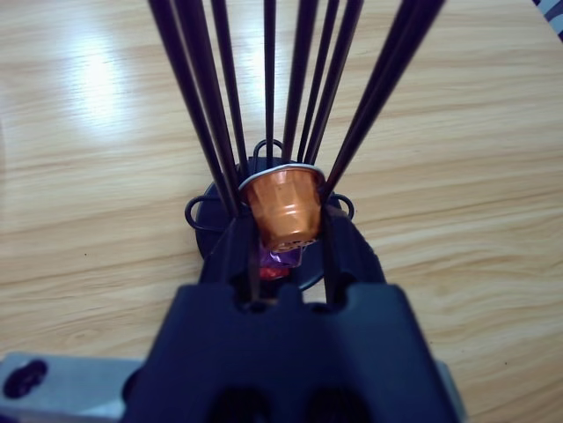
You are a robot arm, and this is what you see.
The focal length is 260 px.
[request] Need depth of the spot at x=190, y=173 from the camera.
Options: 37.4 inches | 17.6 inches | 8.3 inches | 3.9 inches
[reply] 8.3 inches
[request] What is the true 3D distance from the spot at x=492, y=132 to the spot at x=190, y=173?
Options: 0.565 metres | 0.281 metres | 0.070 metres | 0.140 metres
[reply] 0.281 metres
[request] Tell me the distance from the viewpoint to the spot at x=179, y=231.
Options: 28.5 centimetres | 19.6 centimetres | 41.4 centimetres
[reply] 19.6 centimetres
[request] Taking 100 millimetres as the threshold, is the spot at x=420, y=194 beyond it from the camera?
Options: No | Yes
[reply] Yes
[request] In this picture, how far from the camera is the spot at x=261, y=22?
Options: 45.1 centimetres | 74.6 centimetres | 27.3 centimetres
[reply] 27.3 centimetres
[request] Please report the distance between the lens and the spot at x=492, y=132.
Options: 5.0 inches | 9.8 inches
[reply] 9.8 inches
